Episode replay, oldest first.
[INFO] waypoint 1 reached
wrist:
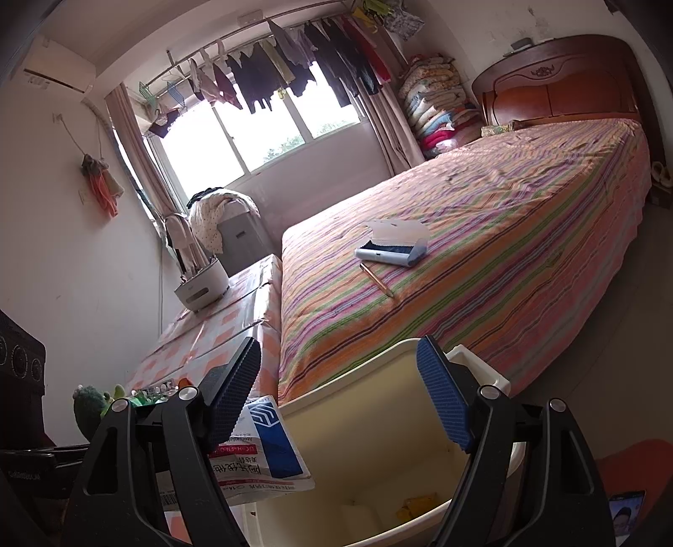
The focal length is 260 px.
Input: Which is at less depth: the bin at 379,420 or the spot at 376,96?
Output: the bin at 379,420
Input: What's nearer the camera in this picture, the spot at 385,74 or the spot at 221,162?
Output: the spot at 385,74
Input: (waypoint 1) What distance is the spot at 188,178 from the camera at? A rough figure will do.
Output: 236 centimetres
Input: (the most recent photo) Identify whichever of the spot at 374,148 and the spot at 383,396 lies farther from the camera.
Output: the spot at 374,148
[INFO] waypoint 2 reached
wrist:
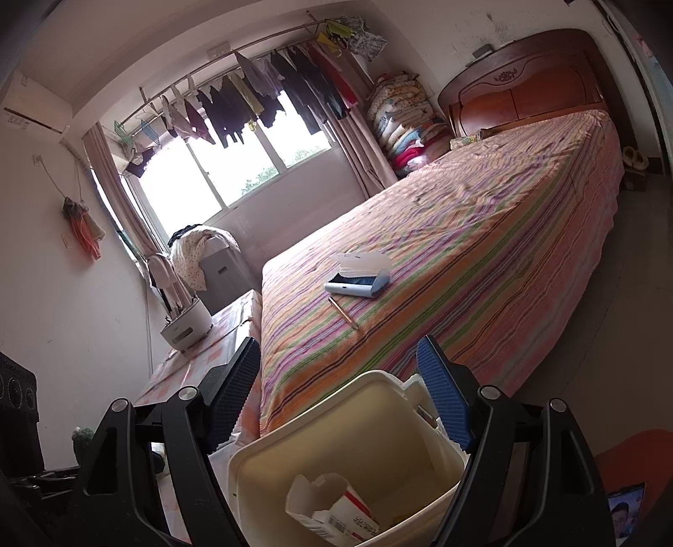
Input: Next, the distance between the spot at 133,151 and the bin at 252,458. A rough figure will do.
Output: 249 centimetres
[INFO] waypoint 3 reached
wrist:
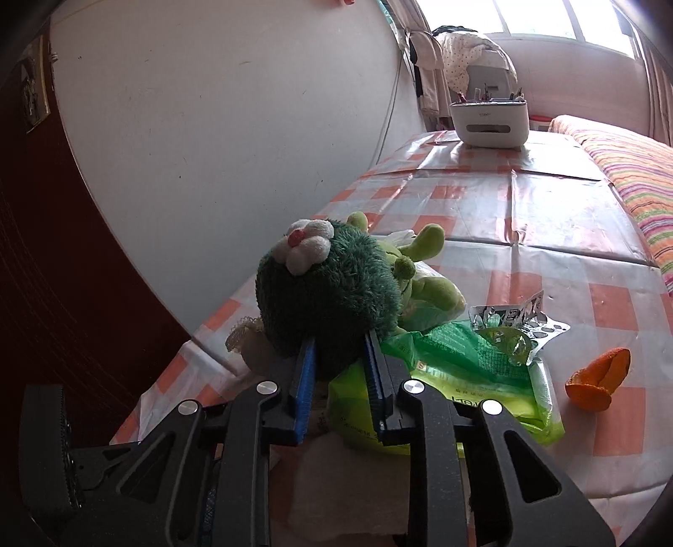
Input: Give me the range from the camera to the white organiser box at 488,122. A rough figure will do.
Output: 45 centimetres
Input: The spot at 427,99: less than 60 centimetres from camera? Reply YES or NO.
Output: NO
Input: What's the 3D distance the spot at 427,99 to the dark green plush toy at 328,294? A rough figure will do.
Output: 157 centimetres
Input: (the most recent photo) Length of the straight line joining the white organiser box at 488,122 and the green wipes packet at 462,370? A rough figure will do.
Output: 59 centimetres
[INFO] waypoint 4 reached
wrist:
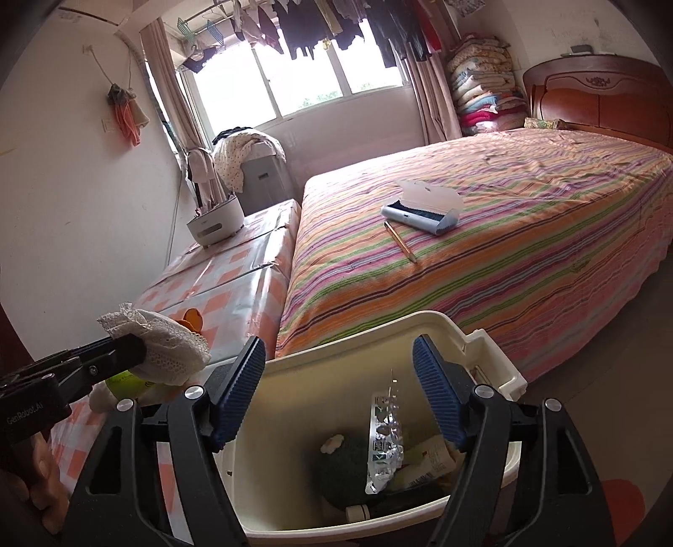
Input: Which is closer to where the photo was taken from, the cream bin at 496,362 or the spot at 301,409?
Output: the cream bin at 496,362
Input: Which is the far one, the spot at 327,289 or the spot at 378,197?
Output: the spot at 378,197
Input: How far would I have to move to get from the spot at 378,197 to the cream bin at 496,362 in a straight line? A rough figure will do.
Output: 51 centimetres
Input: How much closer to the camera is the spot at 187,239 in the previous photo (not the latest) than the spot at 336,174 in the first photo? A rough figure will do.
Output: 222 centimetres
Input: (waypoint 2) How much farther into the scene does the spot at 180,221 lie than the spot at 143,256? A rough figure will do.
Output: 92 centimetres
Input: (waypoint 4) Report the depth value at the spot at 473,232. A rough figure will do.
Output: 33 centimetres
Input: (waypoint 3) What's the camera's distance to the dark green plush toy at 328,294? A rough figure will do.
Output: 11 centimetres
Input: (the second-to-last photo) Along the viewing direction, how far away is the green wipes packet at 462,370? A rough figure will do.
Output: 12 centimetres
